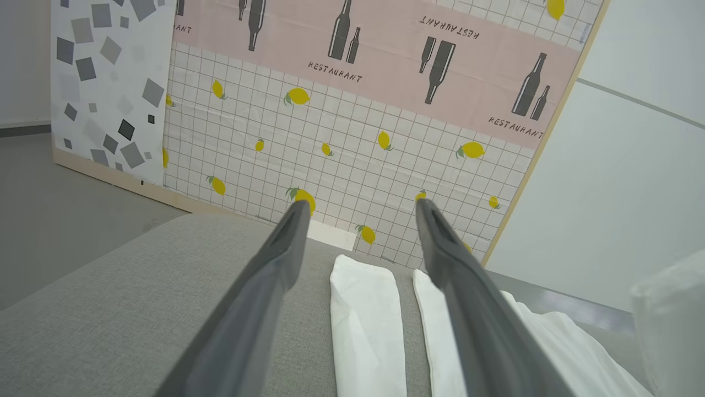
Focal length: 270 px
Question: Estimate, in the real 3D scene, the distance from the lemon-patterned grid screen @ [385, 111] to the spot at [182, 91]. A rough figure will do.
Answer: 687 mm

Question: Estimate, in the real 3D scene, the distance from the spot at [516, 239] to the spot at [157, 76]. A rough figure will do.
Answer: 1445 mm

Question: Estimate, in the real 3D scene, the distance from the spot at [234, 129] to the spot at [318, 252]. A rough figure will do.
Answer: 664 mm

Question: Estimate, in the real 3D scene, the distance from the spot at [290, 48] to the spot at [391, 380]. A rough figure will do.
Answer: 859 mm

